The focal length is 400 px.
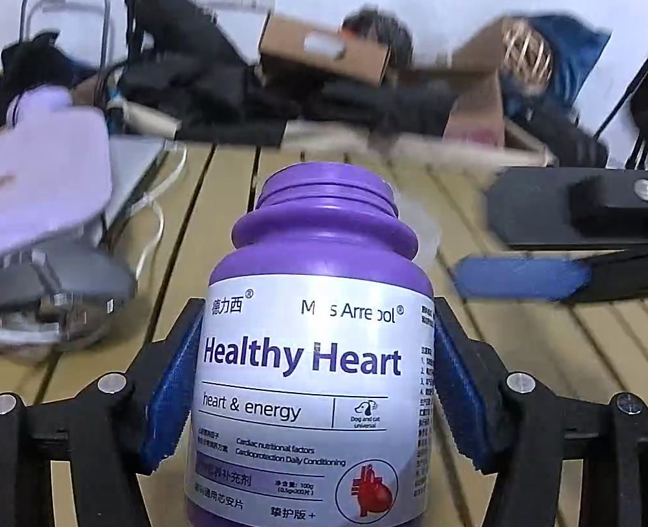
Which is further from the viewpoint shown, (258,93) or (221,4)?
(221,4)

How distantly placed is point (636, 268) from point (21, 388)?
12.88 inches

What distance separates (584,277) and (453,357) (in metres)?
0.104

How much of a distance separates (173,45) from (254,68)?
17.0cm

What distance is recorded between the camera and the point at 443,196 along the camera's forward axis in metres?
0.473

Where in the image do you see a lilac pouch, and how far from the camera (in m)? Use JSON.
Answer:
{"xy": [21, 185], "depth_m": 0.244}

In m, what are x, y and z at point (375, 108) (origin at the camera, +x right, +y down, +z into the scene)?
(0.072, -0.213, 0.520)

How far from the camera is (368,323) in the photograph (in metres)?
0.090

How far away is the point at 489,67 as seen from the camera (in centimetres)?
62.2

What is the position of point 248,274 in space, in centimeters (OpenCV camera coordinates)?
(-1.8, 0.3, 9.5)

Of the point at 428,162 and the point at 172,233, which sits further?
the point at 428,162

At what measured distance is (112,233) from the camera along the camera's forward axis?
0.983ft

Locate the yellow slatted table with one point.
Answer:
(545, 373)

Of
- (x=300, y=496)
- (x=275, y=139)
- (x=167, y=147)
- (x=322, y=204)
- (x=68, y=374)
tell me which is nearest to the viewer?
(x=300, y=496)

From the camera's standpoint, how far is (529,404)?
0.235 ft

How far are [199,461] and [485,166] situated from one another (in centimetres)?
58.6

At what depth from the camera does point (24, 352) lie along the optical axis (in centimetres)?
19.0

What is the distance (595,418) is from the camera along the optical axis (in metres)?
0.069

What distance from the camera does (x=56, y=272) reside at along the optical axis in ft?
0.616
